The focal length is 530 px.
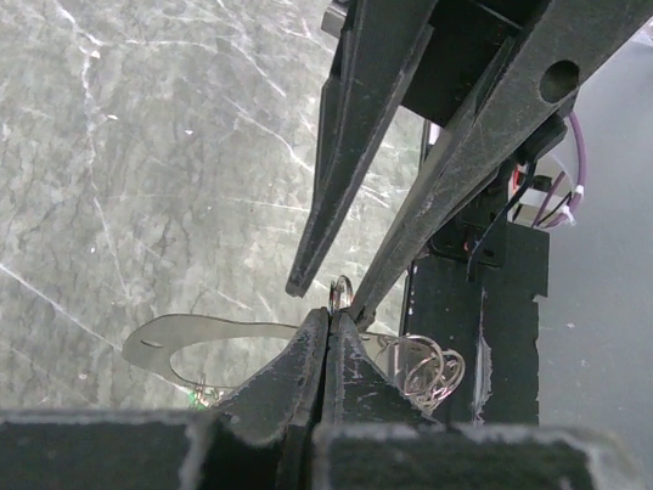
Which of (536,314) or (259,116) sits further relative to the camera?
(259,116)

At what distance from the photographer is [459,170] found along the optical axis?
0.13 metres

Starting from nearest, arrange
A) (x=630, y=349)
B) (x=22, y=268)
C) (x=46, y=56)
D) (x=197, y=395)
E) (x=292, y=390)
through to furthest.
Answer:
(x=292, y=390)
(x=197, y=395)
(x=22, y=268)
(x=630, y=349)
(x=46, y=56)

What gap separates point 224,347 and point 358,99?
30.8cm

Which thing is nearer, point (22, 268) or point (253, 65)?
point (22, 268)

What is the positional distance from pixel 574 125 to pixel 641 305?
199 mm

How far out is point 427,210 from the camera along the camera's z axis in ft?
0.44

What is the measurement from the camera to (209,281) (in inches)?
16.60

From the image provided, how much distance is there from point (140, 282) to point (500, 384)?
29.5 cm

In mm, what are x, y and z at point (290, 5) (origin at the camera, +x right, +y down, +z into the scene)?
(-38, -255, 568)

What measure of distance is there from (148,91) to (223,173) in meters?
0.11

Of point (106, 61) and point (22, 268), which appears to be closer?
point (22, 268)

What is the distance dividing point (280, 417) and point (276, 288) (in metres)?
0.35

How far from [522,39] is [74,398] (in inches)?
14.54

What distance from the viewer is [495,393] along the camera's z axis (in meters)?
0.41

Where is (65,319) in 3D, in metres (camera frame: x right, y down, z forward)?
(-0.192, 0.055, 0.394)

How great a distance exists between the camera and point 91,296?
404mm

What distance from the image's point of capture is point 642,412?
0.42 metres

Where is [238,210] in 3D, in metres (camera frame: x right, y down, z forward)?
(-0.074, -0.029, 0.452)

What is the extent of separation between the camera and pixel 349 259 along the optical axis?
1.466ft

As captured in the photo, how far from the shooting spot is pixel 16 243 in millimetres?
414

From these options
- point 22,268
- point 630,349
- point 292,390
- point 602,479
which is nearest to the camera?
point 602,479

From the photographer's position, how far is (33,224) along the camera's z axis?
0.42m
